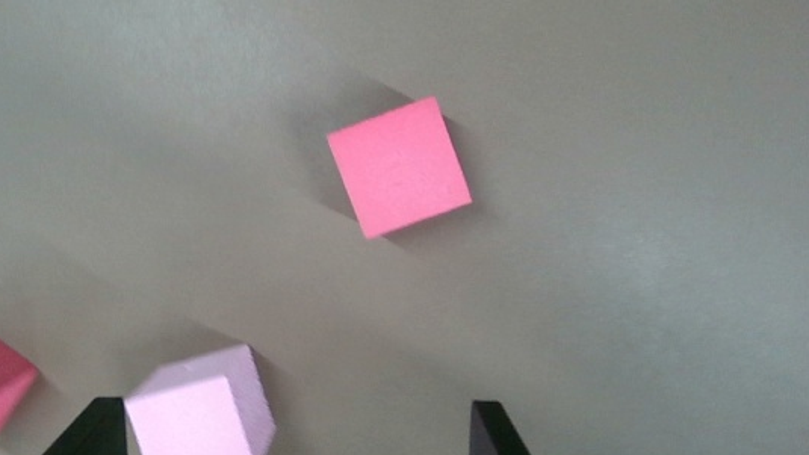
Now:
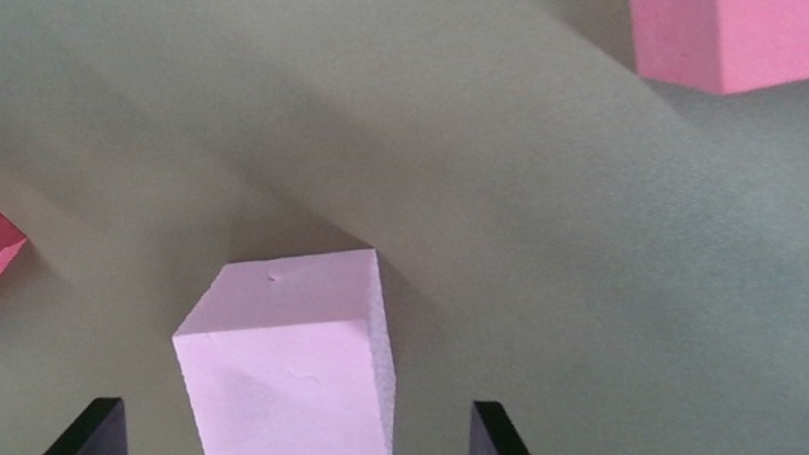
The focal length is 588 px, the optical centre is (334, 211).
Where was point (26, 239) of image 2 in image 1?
[36, 369]
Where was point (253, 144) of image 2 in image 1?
[168, 291]
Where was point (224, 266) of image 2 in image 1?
[158, 366]
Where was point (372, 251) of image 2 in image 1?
[245, 345]
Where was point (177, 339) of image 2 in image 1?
[128, 405]
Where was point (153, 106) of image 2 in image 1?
[110, 278]
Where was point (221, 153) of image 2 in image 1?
[151, 299]
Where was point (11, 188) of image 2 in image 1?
[27, 338]
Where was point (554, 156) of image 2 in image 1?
[334, 275]
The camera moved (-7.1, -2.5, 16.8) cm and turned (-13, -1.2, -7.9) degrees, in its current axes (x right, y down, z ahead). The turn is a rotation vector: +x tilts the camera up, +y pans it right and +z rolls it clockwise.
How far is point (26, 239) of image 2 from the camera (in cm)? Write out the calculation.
In image 1: (36, 369)
Lens distortion: small
With the camera's turn undone = (36, 369) rotated by (13, 1.2, 7.9) degrees = (50, 192)
Disparity in y = 192 - 239 = -47 px
Pixels from centre = 192 - 211 = -19 px
Depth = (focal length * move down - pixels from centre * move ahead) / disparity = (588 * (-2.5) - (-19) * 16.8) / (-47) = (-1470 - (-319.2)) / (-47) = -1150.8 / (-47) = 24.5 cm
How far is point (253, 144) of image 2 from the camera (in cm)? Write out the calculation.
In image 1: (168, 291)
Lens distortion: small
With the camera's turn undone = (168, 291) rotated by (13, 1.2, 7.9) degrees = (181, 135)
Disparity in x = 181 - 253 = -72 px
Pixels from centre = 181 - 334 = -153 px
Depth = (focal length * move right - pixels from centre * move ahead) / disparity = (588 * (-7.1) - (-153) * 16.8) / (-72) = (-4174.8 - (-2570.4)) / (-72) = -1604.4 / (-72) = 22.3 cm
